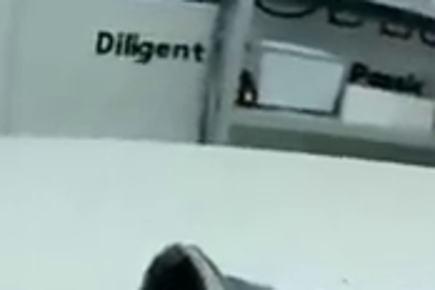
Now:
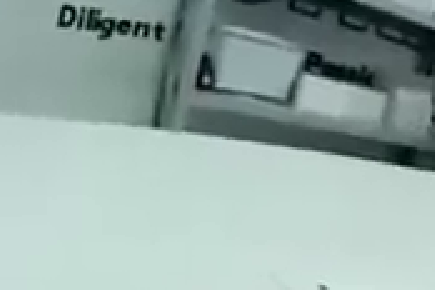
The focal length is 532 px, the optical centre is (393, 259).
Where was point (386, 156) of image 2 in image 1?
[433, 162]
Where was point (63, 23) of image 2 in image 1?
[101, 50]
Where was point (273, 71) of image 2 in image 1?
[316, 83]
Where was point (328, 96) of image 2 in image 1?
[375, 105]
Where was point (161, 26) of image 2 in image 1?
[199, 46]
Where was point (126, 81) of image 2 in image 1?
[167, 103]
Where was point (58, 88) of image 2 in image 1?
[101, 114]
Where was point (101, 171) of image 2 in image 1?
[109, 186]
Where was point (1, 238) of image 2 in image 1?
out of view
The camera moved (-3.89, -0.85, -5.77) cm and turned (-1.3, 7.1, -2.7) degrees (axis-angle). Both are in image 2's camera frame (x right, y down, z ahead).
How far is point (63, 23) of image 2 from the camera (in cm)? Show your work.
In image 1: (101, 50)
Lens distortion: too large to triangulate
Depth by eye ≈ 187.0 cm
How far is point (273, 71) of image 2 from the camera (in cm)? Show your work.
In image 1: (316, 83)
Lens distortion: too large to triangulate
Depth by eye ≈ 219.0 cm
